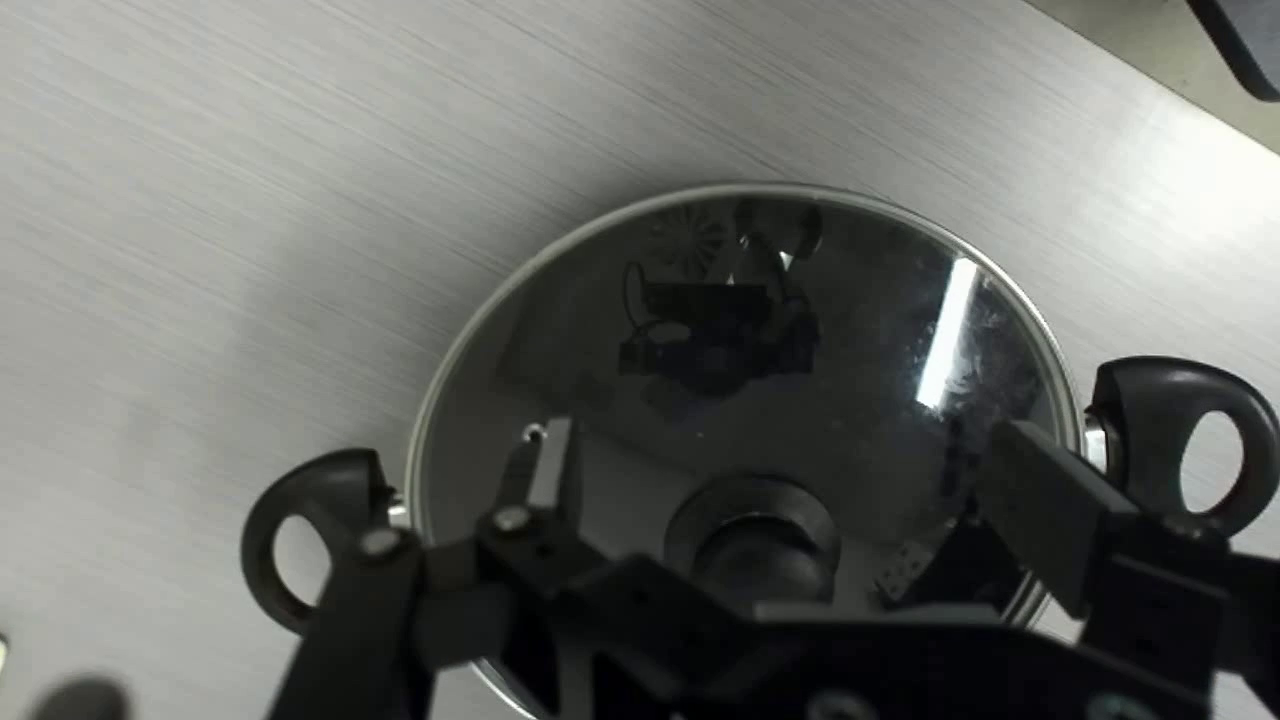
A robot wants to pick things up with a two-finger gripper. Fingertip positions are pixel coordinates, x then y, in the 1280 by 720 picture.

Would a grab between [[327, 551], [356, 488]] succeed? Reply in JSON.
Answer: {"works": false, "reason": "too_narrow"}

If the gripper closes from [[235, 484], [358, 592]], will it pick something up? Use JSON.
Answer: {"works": true}

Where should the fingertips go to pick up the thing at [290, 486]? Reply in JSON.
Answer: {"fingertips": [[263, 456], [364, 537]]}

